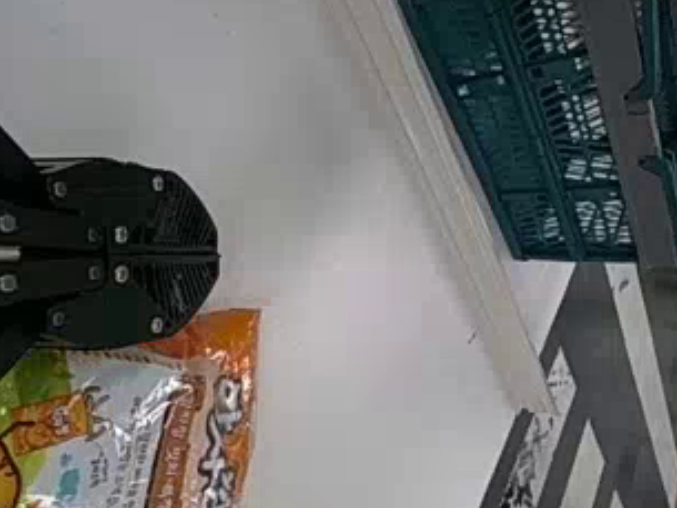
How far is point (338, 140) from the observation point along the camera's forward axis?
0.327 meters

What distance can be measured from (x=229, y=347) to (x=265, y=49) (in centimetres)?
17.1

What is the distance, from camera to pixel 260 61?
0.924 ft

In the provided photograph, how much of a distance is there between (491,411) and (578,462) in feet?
9.495

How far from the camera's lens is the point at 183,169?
0.252m

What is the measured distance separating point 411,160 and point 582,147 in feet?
0.463

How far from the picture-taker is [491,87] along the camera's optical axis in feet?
1.248

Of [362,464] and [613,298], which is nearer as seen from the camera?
[362,464]

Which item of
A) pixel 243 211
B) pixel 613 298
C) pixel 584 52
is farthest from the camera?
pixel 613 298

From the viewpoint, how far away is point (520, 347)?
459mm

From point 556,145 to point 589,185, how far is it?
48 millimetres

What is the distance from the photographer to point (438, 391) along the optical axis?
418 mm

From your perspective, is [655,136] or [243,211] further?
[655,136]

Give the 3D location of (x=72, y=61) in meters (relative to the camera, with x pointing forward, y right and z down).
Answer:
(0.214, -0.115, -0.084)

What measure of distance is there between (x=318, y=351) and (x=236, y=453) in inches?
3.50

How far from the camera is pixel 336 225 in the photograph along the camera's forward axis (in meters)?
0.329

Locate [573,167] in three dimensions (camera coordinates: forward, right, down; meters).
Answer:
(0.395, 0.199, -0.073)

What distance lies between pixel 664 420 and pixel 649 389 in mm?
887

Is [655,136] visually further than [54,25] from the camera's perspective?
Yes

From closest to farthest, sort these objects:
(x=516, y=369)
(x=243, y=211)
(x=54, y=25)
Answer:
(x=54, y=25), (x=243, y=211), (x=516, y=369)

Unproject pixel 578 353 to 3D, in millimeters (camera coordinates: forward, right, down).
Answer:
(2771, 1421, 593)

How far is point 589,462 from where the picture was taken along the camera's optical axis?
2.983 meters

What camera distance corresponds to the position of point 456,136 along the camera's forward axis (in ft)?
1.397
